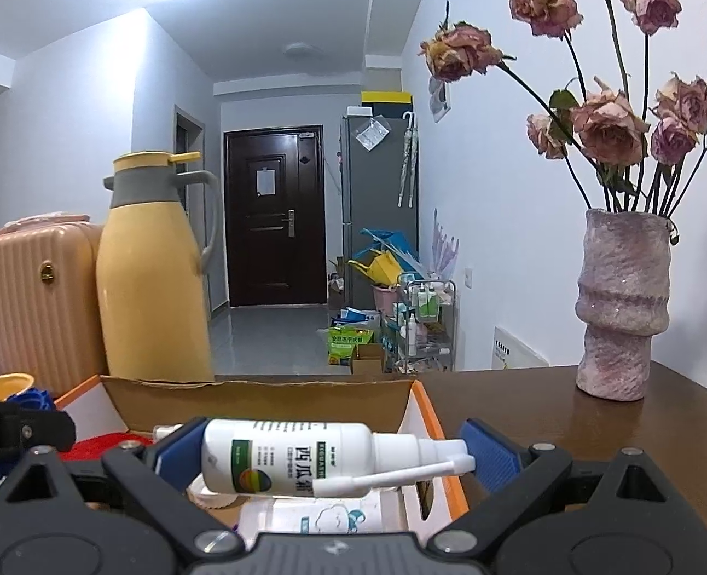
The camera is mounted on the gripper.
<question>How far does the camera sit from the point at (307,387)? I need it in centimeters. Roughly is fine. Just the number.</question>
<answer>36</answer>
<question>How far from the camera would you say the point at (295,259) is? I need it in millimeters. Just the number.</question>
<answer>4654</answer>
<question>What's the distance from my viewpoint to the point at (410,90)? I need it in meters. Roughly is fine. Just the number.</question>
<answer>3.02</answer>
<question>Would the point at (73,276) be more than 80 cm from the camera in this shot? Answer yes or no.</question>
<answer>no</answer>
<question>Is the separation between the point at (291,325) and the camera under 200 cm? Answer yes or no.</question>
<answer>no</answer>
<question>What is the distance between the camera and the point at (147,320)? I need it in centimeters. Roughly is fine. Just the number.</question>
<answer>43</answer>
